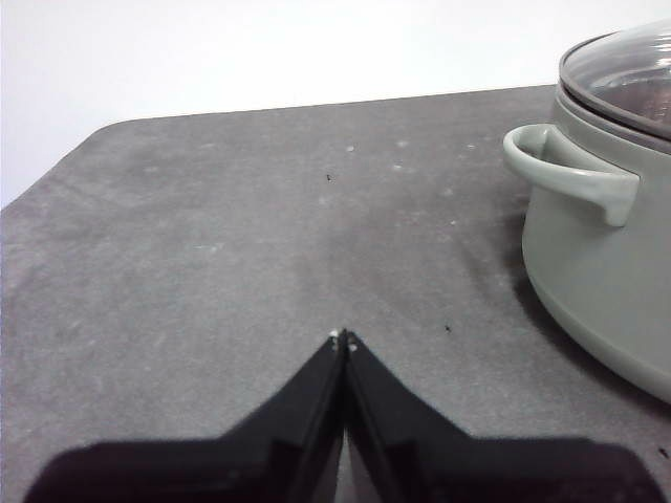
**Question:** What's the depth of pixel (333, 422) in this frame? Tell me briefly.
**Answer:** Looks like 11 centimetres.

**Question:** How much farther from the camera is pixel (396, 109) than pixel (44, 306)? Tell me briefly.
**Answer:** That's about 34 centimetres.

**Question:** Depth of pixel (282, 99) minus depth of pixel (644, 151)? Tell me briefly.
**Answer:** Depth difference is 53 centimetres.

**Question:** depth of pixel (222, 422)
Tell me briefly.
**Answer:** Roughly 25 centimetres.

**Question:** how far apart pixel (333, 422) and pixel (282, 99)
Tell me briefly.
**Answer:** It comes to 68 centimetres.

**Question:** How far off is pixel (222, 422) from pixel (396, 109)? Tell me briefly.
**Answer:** Straight line: 54 centimetres.

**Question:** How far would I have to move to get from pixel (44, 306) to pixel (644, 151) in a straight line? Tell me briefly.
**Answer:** roughly 38 centimetres

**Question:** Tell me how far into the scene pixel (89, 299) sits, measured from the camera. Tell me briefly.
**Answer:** Estimated at 35 centimetres.

